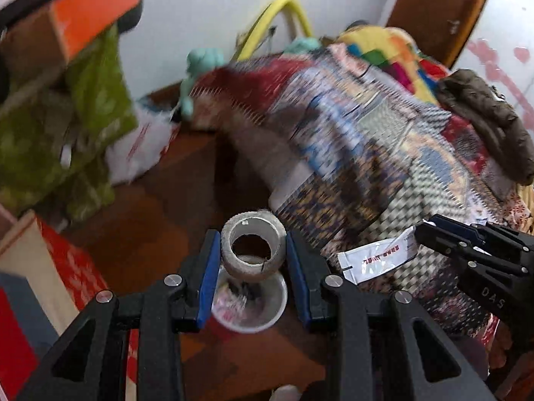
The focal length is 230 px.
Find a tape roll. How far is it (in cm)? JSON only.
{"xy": [261, 223], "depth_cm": 12.4}
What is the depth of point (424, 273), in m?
0.352
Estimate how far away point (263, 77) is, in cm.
44.7
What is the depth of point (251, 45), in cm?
110.5
